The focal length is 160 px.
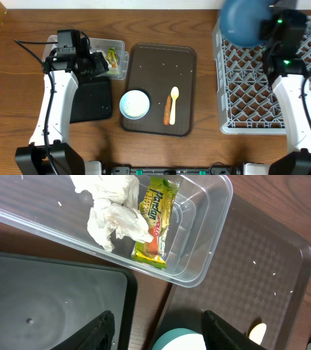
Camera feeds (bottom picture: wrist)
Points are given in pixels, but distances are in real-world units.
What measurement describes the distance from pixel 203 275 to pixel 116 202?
0.141 m

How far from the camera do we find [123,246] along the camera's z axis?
24.0 cm

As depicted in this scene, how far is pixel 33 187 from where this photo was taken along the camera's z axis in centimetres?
20.8

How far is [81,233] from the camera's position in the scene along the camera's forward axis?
227mm

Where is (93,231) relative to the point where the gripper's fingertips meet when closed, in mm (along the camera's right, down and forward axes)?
(-81, -74, 107)

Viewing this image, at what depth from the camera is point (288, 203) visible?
33.9cm

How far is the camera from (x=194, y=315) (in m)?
0.284

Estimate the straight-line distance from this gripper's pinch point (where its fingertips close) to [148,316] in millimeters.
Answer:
177

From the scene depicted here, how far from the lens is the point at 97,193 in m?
0.198

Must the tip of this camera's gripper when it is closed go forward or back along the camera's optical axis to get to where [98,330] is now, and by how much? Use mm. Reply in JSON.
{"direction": "back", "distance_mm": 24}

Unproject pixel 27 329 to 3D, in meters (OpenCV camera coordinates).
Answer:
(-0.177, 0.091, 0.214)

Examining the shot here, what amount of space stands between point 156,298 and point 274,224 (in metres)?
0.285

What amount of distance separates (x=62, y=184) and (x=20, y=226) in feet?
0.258

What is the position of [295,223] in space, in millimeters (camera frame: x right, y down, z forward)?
(308, -88, 348)

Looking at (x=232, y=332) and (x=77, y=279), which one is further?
(x=77, y=279)

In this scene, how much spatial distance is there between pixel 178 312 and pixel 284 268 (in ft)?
0.857

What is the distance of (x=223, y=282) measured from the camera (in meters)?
0.298

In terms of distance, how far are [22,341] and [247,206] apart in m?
0.424

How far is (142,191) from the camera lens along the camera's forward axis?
23.6cm

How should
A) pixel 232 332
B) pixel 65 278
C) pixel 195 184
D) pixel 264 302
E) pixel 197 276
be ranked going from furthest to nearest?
pixel 264 302 → pixel 65 278 → pixel 195 184 → pixel 197 276 → pixel 232 332

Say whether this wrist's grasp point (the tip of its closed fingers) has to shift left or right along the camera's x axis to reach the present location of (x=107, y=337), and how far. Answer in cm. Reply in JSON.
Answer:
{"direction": "left", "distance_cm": 2.6}

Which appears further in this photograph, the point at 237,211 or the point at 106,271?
the point at 237,211

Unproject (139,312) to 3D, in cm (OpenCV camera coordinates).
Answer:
(-2.8, 8.2, 25.9)

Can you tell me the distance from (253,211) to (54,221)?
0.344 metres

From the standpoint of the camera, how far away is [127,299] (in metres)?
0.250

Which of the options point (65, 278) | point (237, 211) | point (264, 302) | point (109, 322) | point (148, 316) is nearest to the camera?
point (109, 322)

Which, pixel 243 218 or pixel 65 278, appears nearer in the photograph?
pixel 65 278
